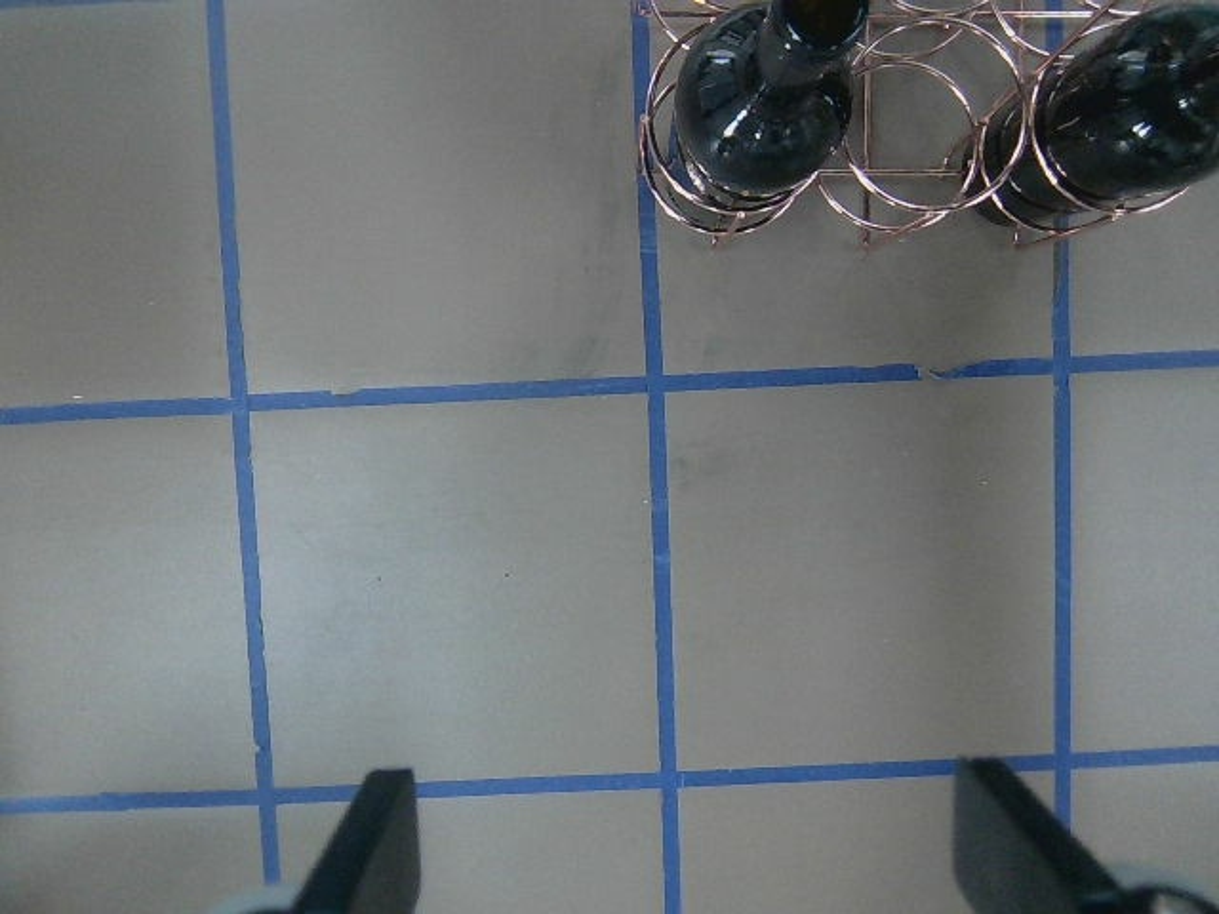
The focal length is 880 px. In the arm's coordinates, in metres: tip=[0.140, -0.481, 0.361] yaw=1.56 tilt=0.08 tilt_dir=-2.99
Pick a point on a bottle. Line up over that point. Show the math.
Bottle: at (764, 80)
Where the gripper would land: (644, 544)
Offset right in the image ≈ 0.043 m
Offset up in the image ≈ 0.188 m
Image right, in the arm's axes = (cos(yaw), sin(yaw)) = (cos(1.56), sin(1.56)) = (0.011, 1.000)
Image up, in the arm's axes = (-sin(yaw), cos(yaw)) = (-1.000, 0.011)
Move = offset right × image right + offset up × image up = 0.043 × (0.011, 1.000) + 0.188 × (-1.000, 0.011) = (-0.188, 0.045) m
Target = tip + move = (0.140, -0.481) + (-0.188, 0.045) = (-0.048, -0.436) m
Distance to move = √((-0.188)² + 0.045²) = 0.193 m
Lined up before the move (within 0.02 m)? 0.193 ≥ 0.02, so no
